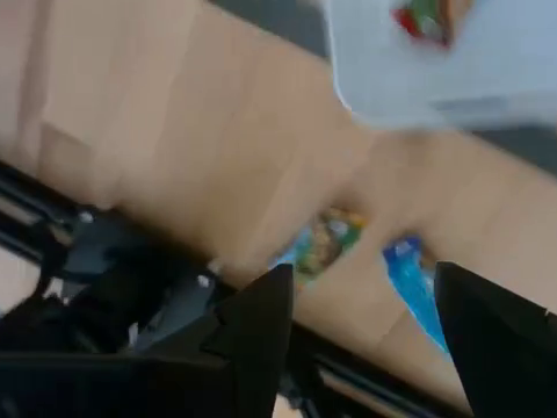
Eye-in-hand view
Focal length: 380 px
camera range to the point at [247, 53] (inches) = 10
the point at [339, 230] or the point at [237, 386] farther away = point at [339, 230]
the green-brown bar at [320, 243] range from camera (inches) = 12
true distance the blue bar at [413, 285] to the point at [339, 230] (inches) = 3
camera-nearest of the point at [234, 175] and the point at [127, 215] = point at [234, 175]
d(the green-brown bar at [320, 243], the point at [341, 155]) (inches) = 3
